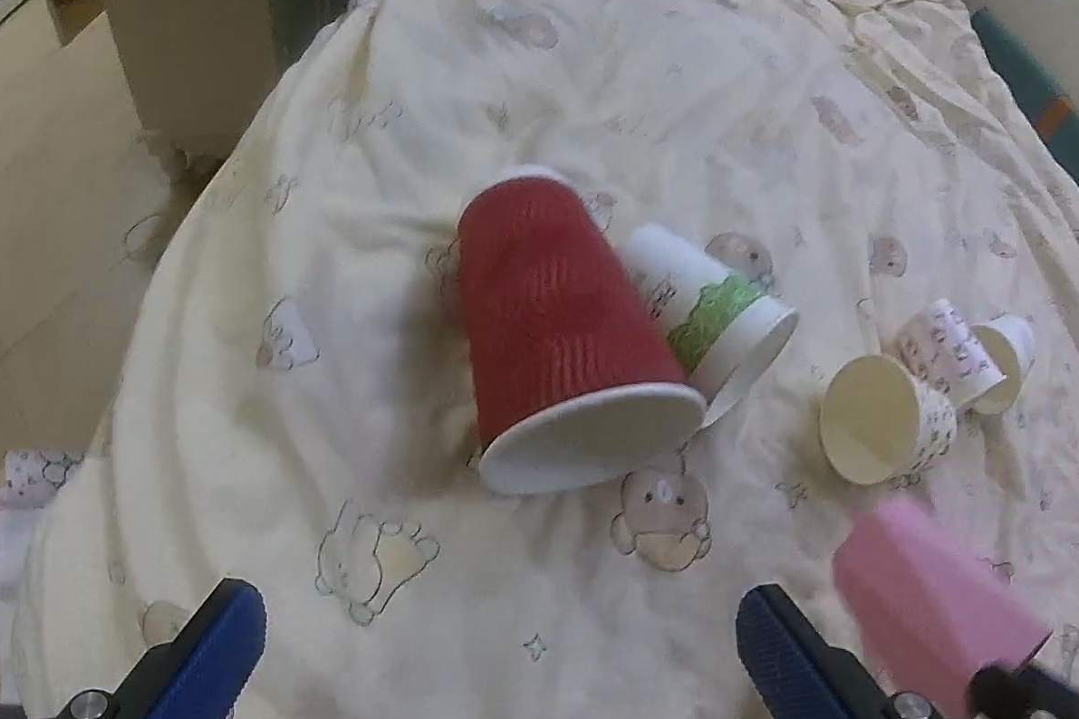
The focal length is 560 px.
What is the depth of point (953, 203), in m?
0.393
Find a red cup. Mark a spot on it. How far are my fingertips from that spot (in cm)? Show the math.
Where the fingertips would meet: at (498, 572), depth ≈ 13.1 cm
Red cup: at (583, 391), depth ≈ 16.8 cm
Forward = object depth − fingertip depth = 16.8 − 13.1 = 3.7 cm
Right of the fingertips ≈ 2.6 cm
Down from the fingertips ≈ -4.6 cm
Straight-line distance = √(forward² + right² + down²) = √(3.7² + 2.6² + (-4.6)²) = 6.5 cm
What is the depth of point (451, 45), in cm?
28.7
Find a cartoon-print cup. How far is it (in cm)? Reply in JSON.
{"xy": [885, 424], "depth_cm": 24.2}
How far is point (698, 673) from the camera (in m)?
0.204
